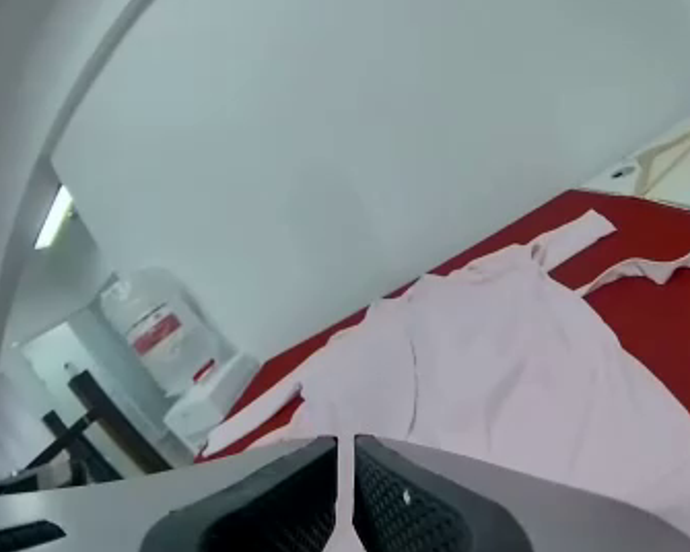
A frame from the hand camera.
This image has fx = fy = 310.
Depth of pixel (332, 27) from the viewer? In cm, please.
75.3

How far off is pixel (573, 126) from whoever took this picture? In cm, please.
70.1

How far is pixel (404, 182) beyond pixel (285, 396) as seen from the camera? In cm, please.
15.5

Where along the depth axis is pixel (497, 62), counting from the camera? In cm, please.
69.9

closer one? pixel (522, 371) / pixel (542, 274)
pixel (522, 371)

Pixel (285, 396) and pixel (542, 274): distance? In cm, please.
59.6

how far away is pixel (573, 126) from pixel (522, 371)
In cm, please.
76.5

